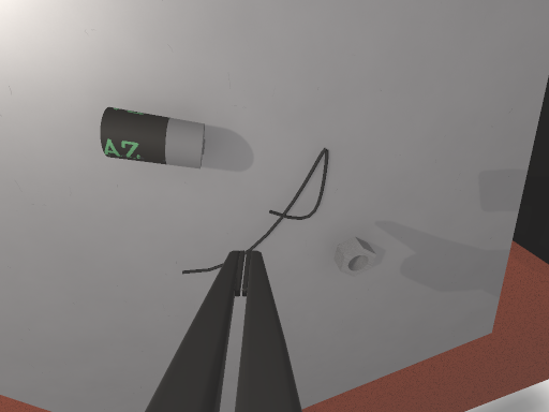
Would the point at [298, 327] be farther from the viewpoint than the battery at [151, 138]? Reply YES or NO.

YES

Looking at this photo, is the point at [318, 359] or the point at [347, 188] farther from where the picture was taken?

point at [318, 359]

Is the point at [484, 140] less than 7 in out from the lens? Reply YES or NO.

NO

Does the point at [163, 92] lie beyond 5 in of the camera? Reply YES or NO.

YES

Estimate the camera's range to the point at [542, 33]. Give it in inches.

8.2

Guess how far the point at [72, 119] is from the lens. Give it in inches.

7.0

